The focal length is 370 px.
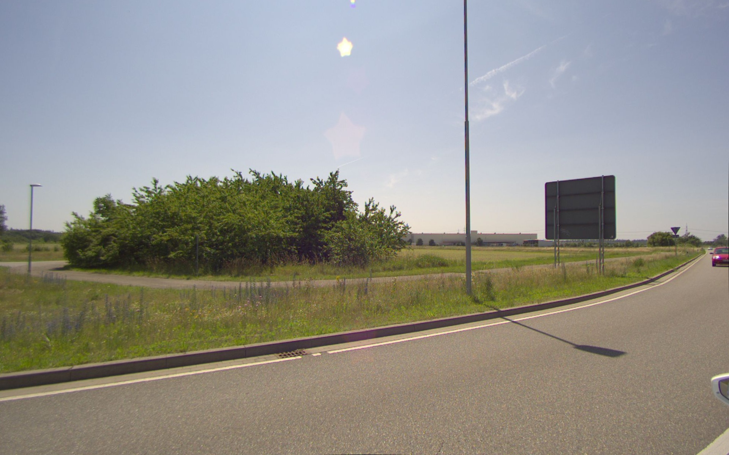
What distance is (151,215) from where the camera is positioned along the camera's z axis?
28838 millimetres

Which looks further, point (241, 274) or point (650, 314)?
point (241, 274)

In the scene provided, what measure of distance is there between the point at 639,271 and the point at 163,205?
95.2 feet

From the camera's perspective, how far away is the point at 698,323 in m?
7.02

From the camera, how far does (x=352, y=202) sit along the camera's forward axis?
99.7 ft

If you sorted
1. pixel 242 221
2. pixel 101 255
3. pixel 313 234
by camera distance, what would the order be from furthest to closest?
pixel 101 255 → pixel 313 234 → pixel 242 221

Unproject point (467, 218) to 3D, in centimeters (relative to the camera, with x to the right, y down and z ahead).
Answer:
(272, -31, 1015)

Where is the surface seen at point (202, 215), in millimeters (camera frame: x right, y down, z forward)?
(-11140, -971, 25323)

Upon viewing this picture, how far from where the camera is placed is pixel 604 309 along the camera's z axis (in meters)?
8.70

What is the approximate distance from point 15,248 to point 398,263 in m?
58.2

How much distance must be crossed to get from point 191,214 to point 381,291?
1960cm

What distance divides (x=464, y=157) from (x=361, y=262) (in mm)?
12856

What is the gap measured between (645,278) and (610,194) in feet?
15.1

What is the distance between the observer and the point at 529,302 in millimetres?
9074

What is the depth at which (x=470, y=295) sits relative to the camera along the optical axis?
9.57m

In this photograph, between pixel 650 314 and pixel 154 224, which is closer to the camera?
pixel 650 314

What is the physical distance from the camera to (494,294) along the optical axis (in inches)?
403

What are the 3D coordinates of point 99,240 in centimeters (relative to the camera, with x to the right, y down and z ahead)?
(-2137, 83, 2981)

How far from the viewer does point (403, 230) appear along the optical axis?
27.6 metres

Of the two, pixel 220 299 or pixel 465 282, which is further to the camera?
pixel 220 299

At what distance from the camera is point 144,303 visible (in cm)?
1075

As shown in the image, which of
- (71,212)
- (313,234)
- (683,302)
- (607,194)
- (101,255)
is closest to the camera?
(683,302)

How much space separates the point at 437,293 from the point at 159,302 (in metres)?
7.72
